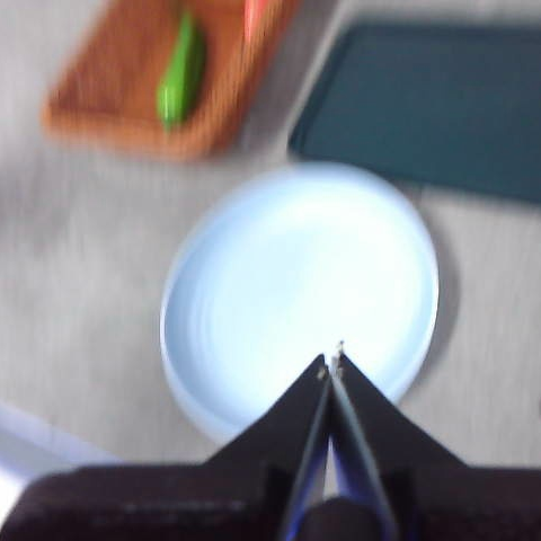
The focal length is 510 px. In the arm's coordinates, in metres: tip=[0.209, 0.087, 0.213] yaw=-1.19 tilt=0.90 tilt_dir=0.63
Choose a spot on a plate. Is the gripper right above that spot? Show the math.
Plate: pixel (316, 259)
Going straight down, the gripper lands at: (430, 479)
Offset right in the picture ≈ -0.070 m
Offset up in the picture ≈ 0.150 m
Picture right, in the arm's axes = (cos(yaw), sin(yaw)) = (cos(-1.19), sin(-1.19)) = (0.372, -0.928)
Picture up, in the arm's axes = (-sin(yaw), cos(yaw)) = (0.928, 0.372)
Move = offset right · picture right + offset up · picture up = -0.070 · (0.372, -0.928) + 0.150 · (0.928, 0.372) = (0.113, 0.121) m
New position = tip + move = (0.209, 0.087) + (0.113, 0.121) = (0.322, 0.208) m
Distance to move = √(0.113² + 0.121²) = 0.166 m
Lined up (within 0.02 m)? 0.166 ≥ 0.02, so no
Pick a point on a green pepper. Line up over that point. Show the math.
Green pepper: pixel (178, 87)
Going straight down, the gripper lands at: (430, 479)
Offset right in the picture ≈ -0.184 m
Offset up in the picture ≈ 0.313 m
Picture right, in the arm's axes = (cos(yaw), sin(yaw)) = (cos(-1.19), sin(-1.19)) = (0.372, -0.928)
Picture up, in the arm's axes = (-sin(yaw), cos(yaw)) = (0.928, 0.372)
Move = offset right · picture right + offset up · picture up = -0.184 · (0.372, -0.928) + 0.313 · (0.928, 0.372) = (0.222, 0.287) m
New position = tip + move = (0.209, 0.087) + (0.222, 0.287) = (0.431, 0.374) m
Distance to move = √(0.222² + 0.287²) = 0.363 m
Already lined up (within 0.02 m)? 0.363 ≥ 0.02, so no
